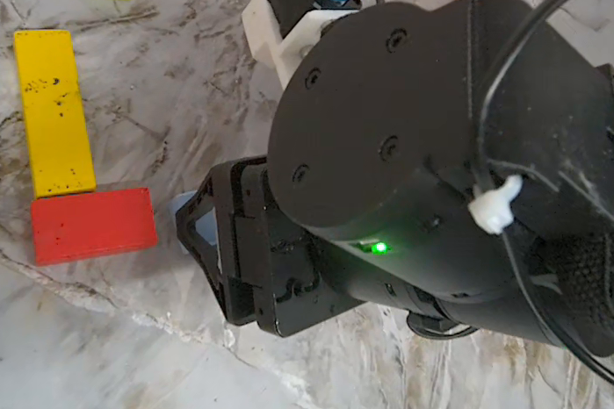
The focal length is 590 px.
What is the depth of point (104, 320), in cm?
30.0
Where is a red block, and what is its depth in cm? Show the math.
Location: (88, 223)
Edge pixels: (33, 233), (153, 214)
Apparent span = √((153 − 33)² + (233 − 214)²) = 121 px
Real span ≈ 5.9 cm
Depth = focal length × real span / apparent span = 590 × 5.9 / 121 = 28.8 cm
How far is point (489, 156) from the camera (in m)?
0.113
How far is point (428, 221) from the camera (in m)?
0.130
